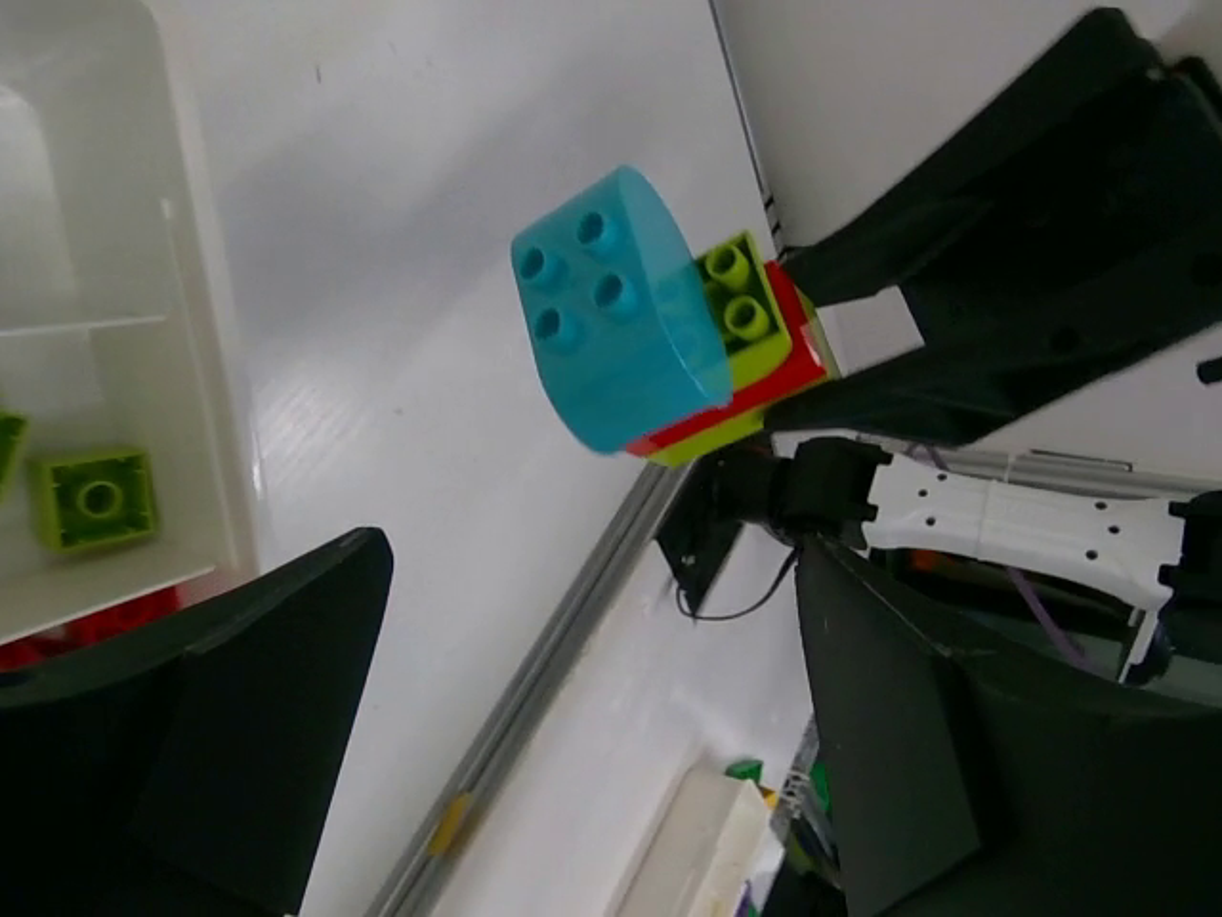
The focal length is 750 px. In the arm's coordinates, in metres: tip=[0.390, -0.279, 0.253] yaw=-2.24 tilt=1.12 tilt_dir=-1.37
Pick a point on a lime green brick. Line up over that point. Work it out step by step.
Lime green brick: pixel (90, 497)
Spot straight below the gripper: (212, 477)
Offset right in the image ≈ -0.018 m
Offset up in the image ≈ -0.010 m
Image right, in the arm's axes = (cos(yaw), sin(yaw)) = (cos(-2.24), sin(-2.24)) = (-0.620, -0.784)
Image up, in the arm's axes = (-sin(yaw), cos(yaw)) = (0.784, -0.620)
Move = offset right × image right + offset up × image up = -0.018 × (-0.620, -0.784) + (-0.010) × (0.784, -0.620) = (0.003, 0.020) m
Target = tip + move = (0.390, -0.279) + (0.003, 0.020) = (0.393, -0.259) m
Length of the move = √(0.003² + 0.020²) = 0.02022 m
Already lined up (within 0.02 m)? 0.02022 ≥ 0.02, so no
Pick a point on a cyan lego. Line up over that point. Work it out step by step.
Cyan lego: pixel (625, 339)
Spot straight below the gripper: (212, 477)
Offset right in the image ≈ 0.018 m
Offset up in the image ≈ 0.042 m
Image right, in the arm's axes = (cos(yaw), sin(yaw)) = (cos(-2.24), sin(-2.24)) = (-0.620, -0.784)
Image up, in the arm's axes = (-sin(yaw), cos(yaw)) = (0.784, -0.620)
Move = offset right × image right + offset up × image up = 0.018 × (-0.620, -0.784) + 0.042 × (0.784, -0.620) = (0.022, -0.040) m
Target = tip + move = (0.390, -0.279) + (0.022, -0.040) = (0.412, -0.319) m
Length of the move = √(0.022² + (-0.040)²) = 0.046 m
Already lined up (within 0.02 m)? 0.046 ≥ 0.02, so no
